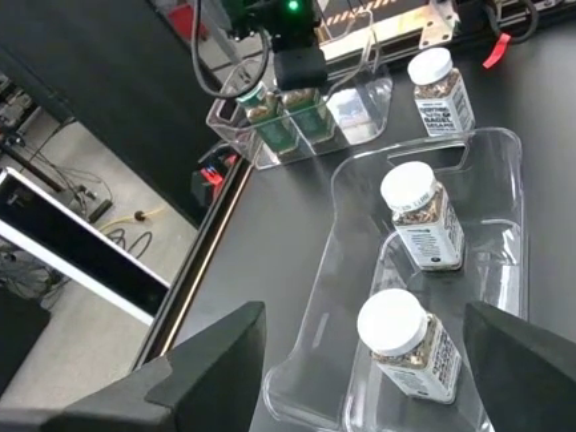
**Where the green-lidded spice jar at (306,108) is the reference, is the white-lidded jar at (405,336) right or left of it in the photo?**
right

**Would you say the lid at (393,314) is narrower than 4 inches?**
yes

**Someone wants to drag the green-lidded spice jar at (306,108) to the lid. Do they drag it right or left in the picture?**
right

